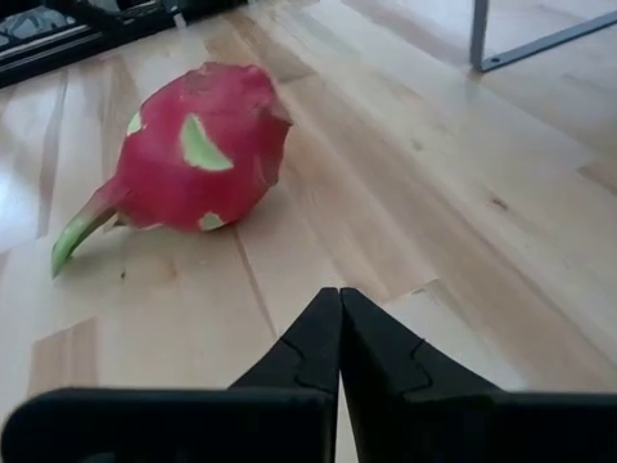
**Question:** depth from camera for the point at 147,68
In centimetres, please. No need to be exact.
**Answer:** 51

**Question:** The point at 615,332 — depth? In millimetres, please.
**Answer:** 179

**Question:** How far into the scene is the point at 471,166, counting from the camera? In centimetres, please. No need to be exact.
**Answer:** 27

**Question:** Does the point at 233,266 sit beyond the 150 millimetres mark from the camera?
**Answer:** yes

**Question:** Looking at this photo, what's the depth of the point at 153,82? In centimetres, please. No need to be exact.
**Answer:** 47

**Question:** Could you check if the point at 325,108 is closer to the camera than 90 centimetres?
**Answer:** yes

